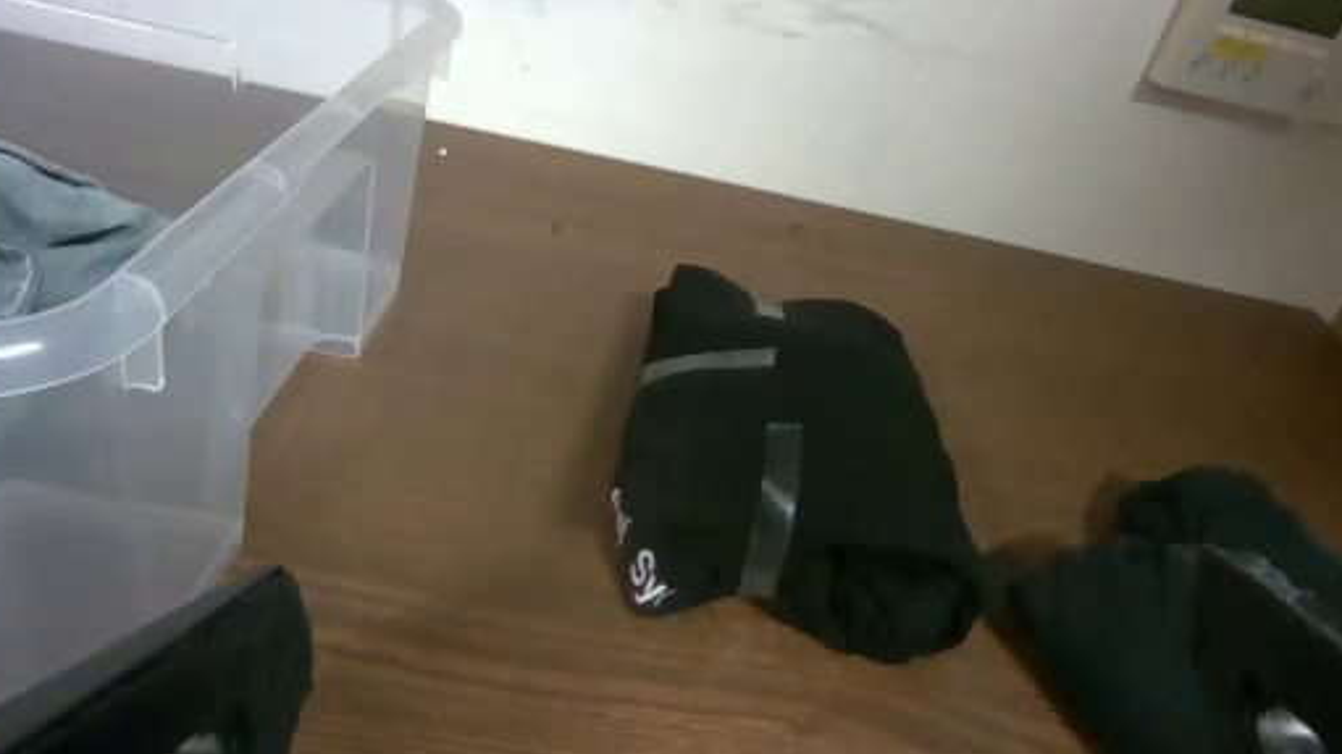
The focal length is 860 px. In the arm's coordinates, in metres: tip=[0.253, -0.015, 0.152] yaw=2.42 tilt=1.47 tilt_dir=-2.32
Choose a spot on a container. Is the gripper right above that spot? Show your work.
Container: pixel (203, 69)
Going straight down, the gripper lands: below the picture
Gap right in the picture ≈ -0.220 m
Gap up in the picture ≈ 0.318 m
Picture right, in the arm's axes = (cos(yaw), sin(yaw)) = (cos(2.42), sin(2.42)) = (-0.751, 0.661)
Picture up, in the arm's axes = (-sin(yaw), cos(yaw)) = (-0.661, -0.751)
Move = gap right × picture right + gap up × picture up = -0.220 × (-0.751, 0.661) + 0.318 × (-0.661, -0.751) = (-0.045, -0.384) m
Target = tip + move = (0.253, -0.015) + (-0.045, -0.384) = (0.208, -0.399) m
Length of the move = √((-0.045)² + (-0.384)²) = 0.387 m
Lined up (within 0.02 m)? 0.387 ≥ 0.02, so no
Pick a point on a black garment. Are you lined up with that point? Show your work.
Black garment: pixel (881, 579)
Going straight down, the gripper lands: below the picture
Gap right in the picture ≈ 0.088 m
Gap up in the picture ≈ 0.135 m
Picture right, in the arm's axes = (cos(yaw), sin(yaw)) = (cos(2.42), sin(2.42)) = (-0.751, 0.661)
Picture up, in the arm's axes = (-sin(yaw), cos(yaw)) = (-0.661, -0.751)
Move = gap right × picture right + gap up × picture up = 0.088 × (-0.751, 0.661) + 0.135 × (-0.661, -0.751) = (-0.155, -0.043) m
Target = tip + move = (0.253, -0.015) + (-0.155, -0.043) = (0.098, -0.058) m
Length of the move = √((-0.155)² + (-0.043)²) = 0.161 m
Lined up (within 0.02 m)? 0.161 ≥ 0.02, so no
